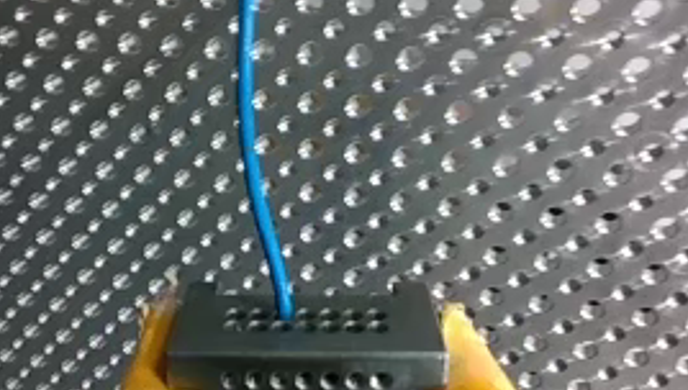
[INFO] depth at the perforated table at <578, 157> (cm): 30.1
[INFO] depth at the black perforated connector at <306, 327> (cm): 11.6
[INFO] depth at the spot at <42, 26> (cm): 33.4
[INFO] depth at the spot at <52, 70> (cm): 34.1
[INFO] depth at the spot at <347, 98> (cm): 31.3
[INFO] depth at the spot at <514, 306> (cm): 33.4
